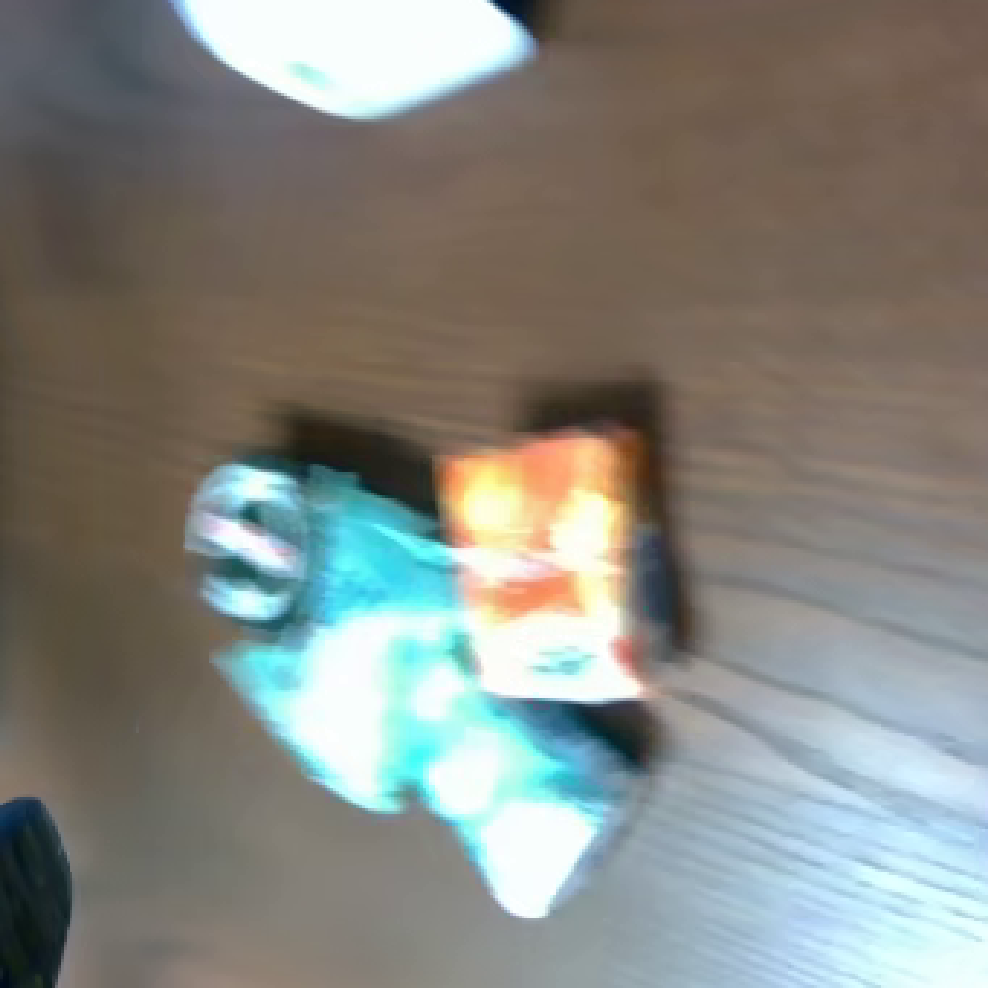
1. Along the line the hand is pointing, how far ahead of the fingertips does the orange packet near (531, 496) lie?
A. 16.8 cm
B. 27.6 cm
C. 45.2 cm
A
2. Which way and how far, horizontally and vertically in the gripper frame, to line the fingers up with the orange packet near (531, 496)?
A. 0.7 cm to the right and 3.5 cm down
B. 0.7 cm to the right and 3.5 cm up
A
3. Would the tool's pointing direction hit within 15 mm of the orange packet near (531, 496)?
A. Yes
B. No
B
